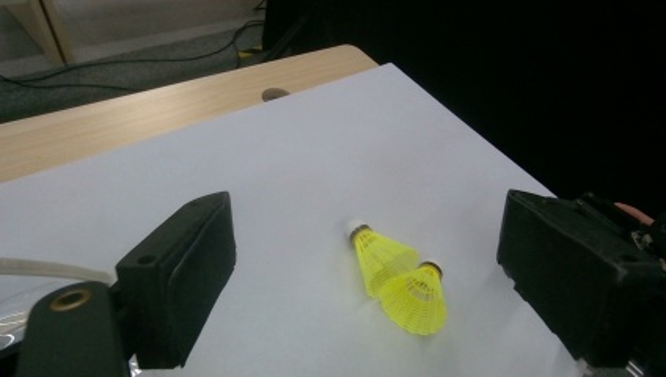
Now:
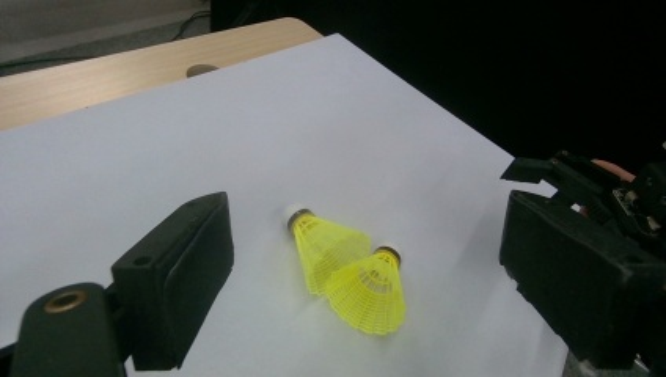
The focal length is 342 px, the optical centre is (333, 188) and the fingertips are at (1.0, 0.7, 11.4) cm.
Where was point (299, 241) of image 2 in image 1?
[360, 251]
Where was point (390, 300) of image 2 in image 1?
[432, 307]
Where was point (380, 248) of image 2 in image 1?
[425, 263]
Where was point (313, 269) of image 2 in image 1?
[373, 276]
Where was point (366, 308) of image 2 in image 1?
[411, 312]
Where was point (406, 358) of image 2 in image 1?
[442, 356]
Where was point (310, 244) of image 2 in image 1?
[370, 255]
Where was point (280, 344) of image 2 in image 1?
[341, 334]
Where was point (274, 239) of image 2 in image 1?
[336, 248]
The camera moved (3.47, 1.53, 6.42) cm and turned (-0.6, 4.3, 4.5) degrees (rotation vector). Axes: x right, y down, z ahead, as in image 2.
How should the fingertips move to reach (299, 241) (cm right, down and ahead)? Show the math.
In image 1: (360, 251)
Lens distortion: small
With the camera's turn undone = (360, 251) rotated by (0.6, -4.3, -4.5) degrees = (339, 246)
Disparity in x = 339 − 299 = 40 px
Pixels from centre = 339 − 333 = 6 px
Depth = (focal length × move right − pixels from centre × move ahead) / disparity = (342 × 3.47 − 6 × 6.42) / 40 = (1186.74 − 38.52) / 40 = 1148.22 / 40 = 28.7 cm
Right of the camera = (x − centre x) × depth / focal length = (299 − 333) × 28.7 / 342 = -2.9 cm
Down from the camera = (y − centre y) × depth / focal length = (241 − 188) × 28.7 / 342 = 4.4 cm
From the fingertips = (right, down, depth) − fingertips = (-2.9, 4.4, 28.7) − (1.0, 0.7, 11.4) = (-3.9, 3.7, 17.3) cm
Between the fingers? no
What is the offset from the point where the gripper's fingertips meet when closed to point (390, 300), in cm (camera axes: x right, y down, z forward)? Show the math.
In image 1: (432, 307)
Lens distortion: small
With the camera's turn undone = (432, 307) rotated by (0.6, -4.3, -4.5) degrees = (413, 294)
Disparity in x = 413 − 390 = 23 px
Pixels from centre = 413 − 333 = 80 px
Depth = (focal length × move right − pixels from centre × move ahead) / disparity = (342 × 3.47 − 80 × 6.42) / 23 = (1186.74 − 513.6) / 23 = 673.14 / 23 = 29.3 cm
Right of the camera = (x − centre x) × depth / focal length = (390 − 333) × 29.3 / 342 = 4.9 cm
Down from the camera = (y − centre y) × depth / focal length = (300 − 188) × 29.3 / 342 = 9.6 cm
From the fingertips = (right, down, depth) − fingertips = (4.9, 9.6, 29.3) − (1.0, 0.7, 11.4) = (3.9, 8.9, 17.9) cm
Between the fingers? no
